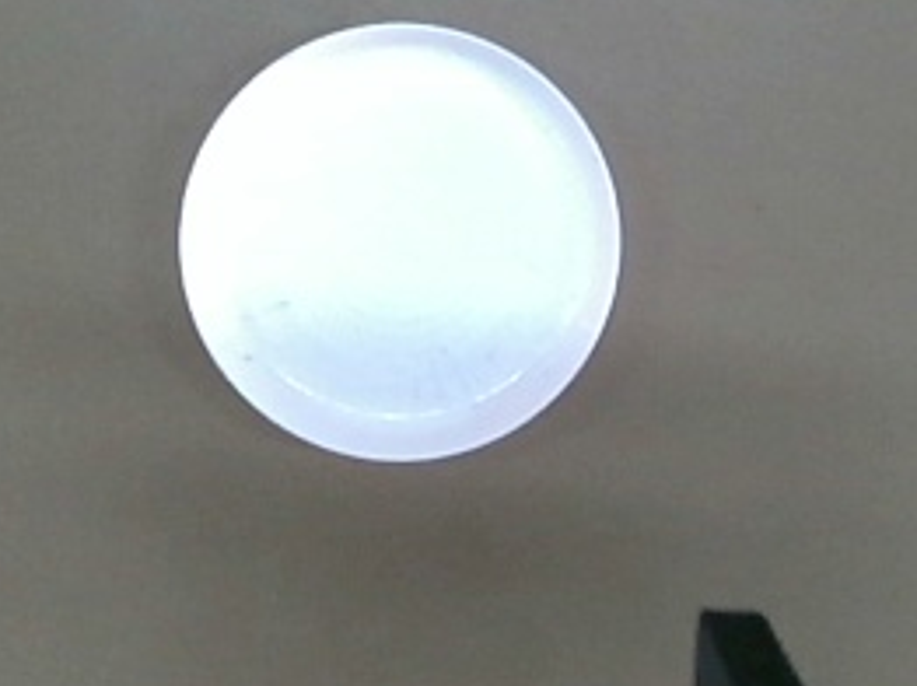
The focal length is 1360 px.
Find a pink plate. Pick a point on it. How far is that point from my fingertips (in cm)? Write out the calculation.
Where the fingertips would meet: pixel (311, 642), depth ~ 16.4 cm
Pink plate: pixel (400, 246), depth ~ 57.9 cm
Forward = object depth - fingertip depth = 57.9 - 16.4 = 41.5 cm
Right of the fingertips ~ 1.1 cm
Down from the fingertips ~ -1.8 cm
Straight-line distance = sqrt(forward**2 + right**2 + down**2) = sqrt(41.5**2 + 1.1**2 + (-1.8)**2) = 41.6 cm
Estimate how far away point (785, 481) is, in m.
0.590
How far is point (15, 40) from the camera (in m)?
0.582
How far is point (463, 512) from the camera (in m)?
0.592
